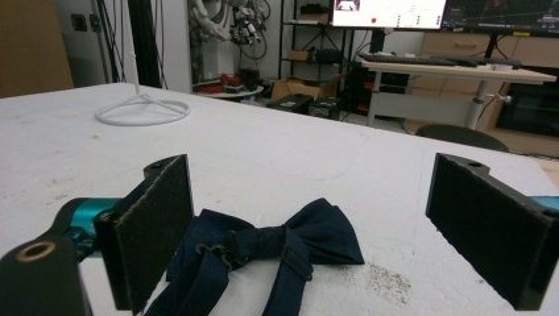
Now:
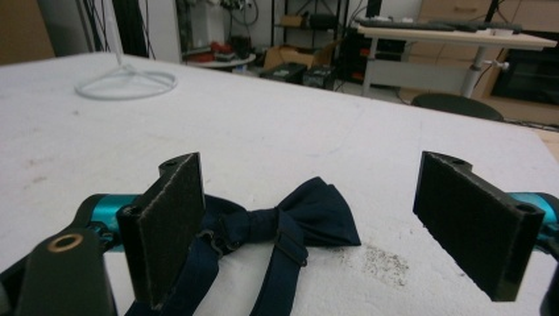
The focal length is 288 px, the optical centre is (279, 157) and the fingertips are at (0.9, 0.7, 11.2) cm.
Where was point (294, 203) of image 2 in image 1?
[300, 222]
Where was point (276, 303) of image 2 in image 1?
[282, 313]
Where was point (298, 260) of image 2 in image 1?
[303, 275]
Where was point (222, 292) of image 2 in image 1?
[230, 305]
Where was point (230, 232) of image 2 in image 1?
[239, 247]
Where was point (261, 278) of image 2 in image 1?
[268, 292]
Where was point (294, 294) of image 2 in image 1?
[300, 307]
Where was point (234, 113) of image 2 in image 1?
[243, 140]
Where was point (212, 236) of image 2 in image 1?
[223, 250]
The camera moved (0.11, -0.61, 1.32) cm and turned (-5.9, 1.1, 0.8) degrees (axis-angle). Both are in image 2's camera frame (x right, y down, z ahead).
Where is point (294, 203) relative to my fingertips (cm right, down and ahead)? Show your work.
Match in image 1: (300, 222)
Lens distortion: small
Corrected for the turn = (300, 222) rotated by (5.9, -1.1, -0.8) degrees = (295, 191)
Shift in y = 191 − 203 = -12 px
Pixels from centre = 191 − 157 = 34 px
Depth = (focal length × move down − pixels from centre × move ahead) / shift = (288 × (-0.61) − 34 × 1.32) / (-12) = (-175.68 − 44.88) / (-12) = -220.56 / (-12) = 18.4 cm
Right of the camera = (x − centre x) × depth / focal length = (294 − 279) × 18.4 / 288 = 1.0 cm
Down from the camera = (y − centre y) × depth / focal length = (203 − 157) × 18.4 / 288 = 2.9 cm
From the fingertips = (right, down, depth) − fingertips = (1.0, 2.9, 18.4) − (0.9, 0.7, 11.2) = (0.1, 2.2, 7.2) cm
Between the fingers? no
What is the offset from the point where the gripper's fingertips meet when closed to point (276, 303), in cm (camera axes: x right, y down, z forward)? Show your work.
Match in image 1: (282, 313)
Lens distortion: small
Corrected for the turn = (282, 313) rotated by (5.9, -1.1, -0.8) degrees = (278, 277)
Shift in y = 277 − 303 = -26 px
Pixels from centre = 277 − 157 = 120 px
Depth = (focal length × move down − pixels from centre × move ahead) / shift = (288 × (-0.61) − 120 × 1.32) / (-26) = (-175.68 − 158.4) / (-26) = -334.08 / (-26) = 12.8 cm
Right of the camera = (x − centre x) × depth / focal length = (276 − 279) × 12.8 / 288 = -0.1 cm
Down from the camera = (y − centre y) × depth / focal length = (303 − 157) × 12.8 / 288 = 6.5 cm
From the fingertips = (right, down, depth) − fingertips = (-0.1, 6.5, 12.8) − (0.9, 0.7, 11.2) = (-1.0, 5.8, 1.6) cm
Between the fingers? no
